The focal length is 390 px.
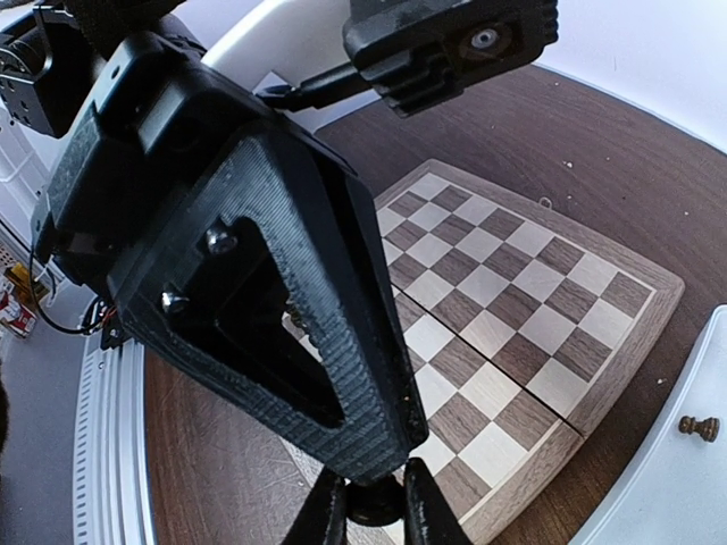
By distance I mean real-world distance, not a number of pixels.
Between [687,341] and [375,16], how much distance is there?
0.963ft

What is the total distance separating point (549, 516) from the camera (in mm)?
183

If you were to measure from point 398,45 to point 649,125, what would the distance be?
0.470 meters

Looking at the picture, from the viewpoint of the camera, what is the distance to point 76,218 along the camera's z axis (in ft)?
0.229

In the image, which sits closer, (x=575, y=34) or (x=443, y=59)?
(x=443, y=59)

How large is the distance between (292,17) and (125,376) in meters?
0.441

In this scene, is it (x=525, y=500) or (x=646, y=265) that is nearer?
(x=525, y=500)

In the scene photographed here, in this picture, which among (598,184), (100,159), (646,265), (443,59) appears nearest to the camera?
(100,159)

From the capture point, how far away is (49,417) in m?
0.378

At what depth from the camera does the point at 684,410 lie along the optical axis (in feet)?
0.604

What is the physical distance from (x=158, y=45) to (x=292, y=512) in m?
0.280

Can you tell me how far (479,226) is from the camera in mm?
322

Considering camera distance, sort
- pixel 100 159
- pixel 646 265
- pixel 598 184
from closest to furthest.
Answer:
pixel 100 159, pixel 646 265, pixel 598 184

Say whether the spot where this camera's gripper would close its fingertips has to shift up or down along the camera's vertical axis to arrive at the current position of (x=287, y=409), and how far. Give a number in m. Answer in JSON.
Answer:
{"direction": "up", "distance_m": 0.024}

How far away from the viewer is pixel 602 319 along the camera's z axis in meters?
0.229

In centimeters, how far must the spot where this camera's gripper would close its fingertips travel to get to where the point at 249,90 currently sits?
11.1

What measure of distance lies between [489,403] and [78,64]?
0.288 meters

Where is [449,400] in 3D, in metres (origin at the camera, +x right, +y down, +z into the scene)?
(0.051, 0.083, 0.233)

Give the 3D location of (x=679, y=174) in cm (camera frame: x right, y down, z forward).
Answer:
(33.2, -10.1, 30.9)

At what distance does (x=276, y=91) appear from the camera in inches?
4.04

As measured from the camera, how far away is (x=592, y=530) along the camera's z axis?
0.466 feet

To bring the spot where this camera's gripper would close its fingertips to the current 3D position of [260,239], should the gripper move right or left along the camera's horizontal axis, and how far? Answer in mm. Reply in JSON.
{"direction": "left", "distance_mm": 26}

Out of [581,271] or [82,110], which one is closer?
[82,110]

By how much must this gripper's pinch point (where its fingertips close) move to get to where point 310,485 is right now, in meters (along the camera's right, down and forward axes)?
(-0.043, 0.098, 0.150)

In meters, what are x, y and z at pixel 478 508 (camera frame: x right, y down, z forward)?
(0.062, 0.135, 0.183)

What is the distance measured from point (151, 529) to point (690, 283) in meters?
0.501

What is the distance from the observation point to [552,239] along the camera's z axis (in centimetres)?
28.8
